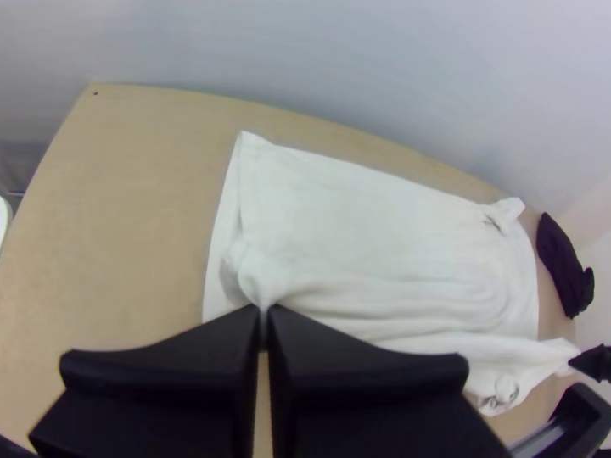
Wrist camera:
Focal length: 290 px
**Range to the t-shirt at x=368, y=220? (Unit: centimeters) Answer in JSON.**
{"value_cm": 37.7}

**Give me the depth of the spot at x=140, y=245. (Unit: centimeters) Answer in JSON.**
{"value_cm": 25.6}

**Depth comparison between the spot at x=485, y=114 and the spot at x=168, y=115: which is farther? Answer in JSON.**
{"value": "spot at x=485, y=114"}

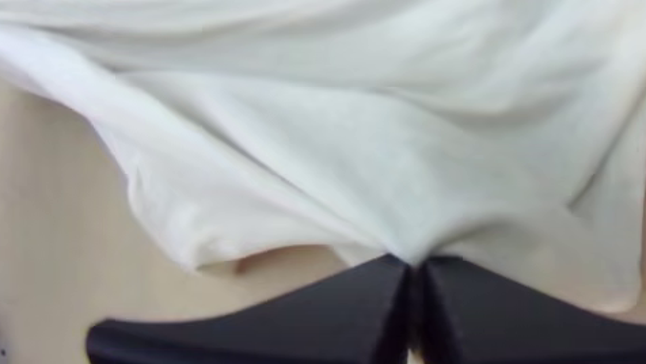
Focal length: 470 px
**Range to the spot at x=588, y=188? (Unit: centimeters) Answer in JSON.**
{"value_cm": 17.1}

**Give me the depth of the spot at x=467, y=284. (Unit: centimeters) Answer in JSON.**
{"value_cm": 7.3}

**Depth comparison between the spot at x=171, y=253 and the spot at x=94, y=359: which is farther? Answer in JSON.**
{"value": "spot at x=171, y=253"}

